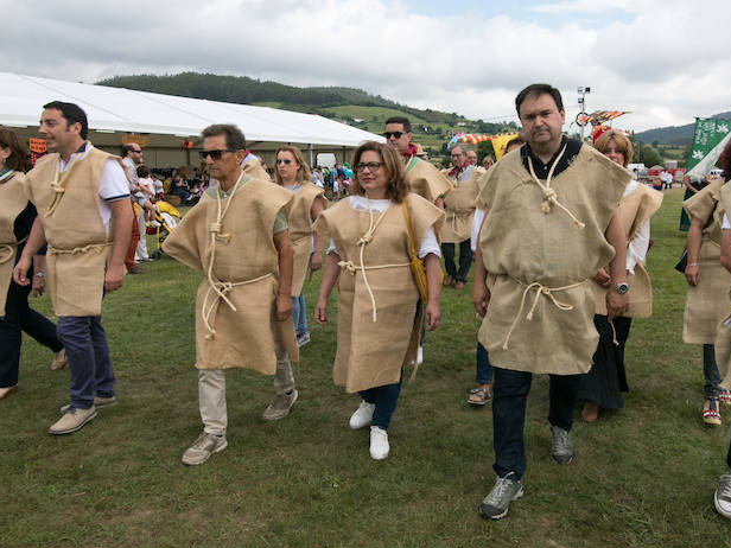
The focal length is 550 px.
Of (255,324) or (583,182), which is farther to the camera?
(255,324)

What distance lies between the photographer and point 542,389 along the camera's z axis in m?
4.46

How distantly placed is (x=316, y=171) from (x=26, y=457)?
2517 centimetres

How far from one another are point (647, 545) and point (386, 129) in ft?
12.5

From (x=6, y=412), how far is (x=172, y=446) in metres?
1.48

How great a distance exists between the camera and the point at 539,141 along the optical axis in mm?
2651

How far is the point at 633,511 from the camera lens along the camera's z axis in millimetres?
2824

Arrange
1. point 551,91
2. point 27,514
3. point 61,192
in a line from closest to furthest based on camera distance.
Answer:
point 551,91
point 27,514
point 61,192

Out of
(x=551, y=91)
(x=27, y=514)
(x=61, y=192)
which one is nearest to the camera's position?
(x=551, y=91)

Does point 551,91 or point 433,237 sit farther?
point 433,237

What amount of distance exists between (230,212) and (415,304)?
4.21 feet

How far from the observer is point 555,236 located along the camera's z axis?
8.74 feet

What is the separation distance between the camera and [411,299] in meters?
3.48

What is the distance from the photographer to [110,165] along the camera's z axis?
3.93 meters

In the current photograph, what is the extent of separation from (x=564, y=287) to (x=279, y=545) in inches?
73.4

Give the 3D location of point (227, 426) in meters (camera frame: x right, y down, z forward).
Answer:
(-0.94, 1.05, 3.98)

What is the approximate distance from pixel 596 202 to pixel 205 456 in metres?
2.75

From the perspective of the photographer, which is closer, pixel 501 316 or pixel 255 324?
pixel 501 316

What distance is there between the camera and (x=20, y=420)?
4203 millimetres

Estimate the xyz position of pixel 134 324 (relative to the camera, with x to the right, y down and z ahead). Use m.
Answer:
(-2.58, 0.55, 6.52)

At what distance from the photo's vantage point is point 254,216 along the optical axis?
3410mm

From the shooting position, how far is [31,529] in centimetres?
298

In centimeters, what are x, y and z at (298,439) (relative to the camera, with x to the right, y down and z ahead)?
(-43, 110, 379)
